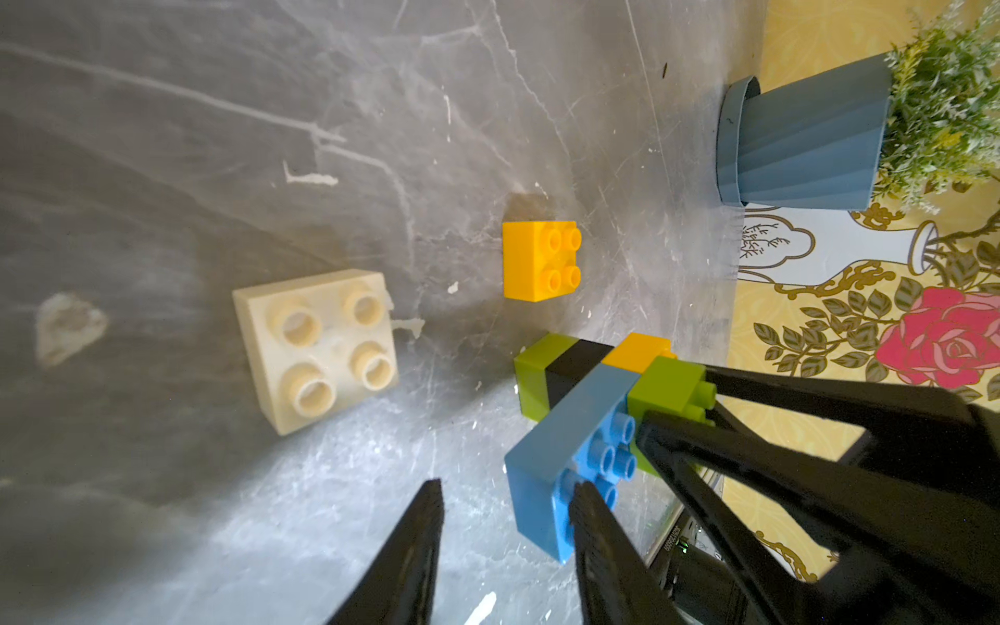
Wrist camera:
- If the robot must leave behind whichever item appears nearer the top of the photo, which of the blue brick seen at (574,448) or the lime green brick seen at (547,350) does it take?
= the blue brick
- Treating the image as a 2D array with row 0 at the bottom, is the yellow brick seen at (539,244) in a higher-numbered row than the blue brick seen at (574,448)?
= yes
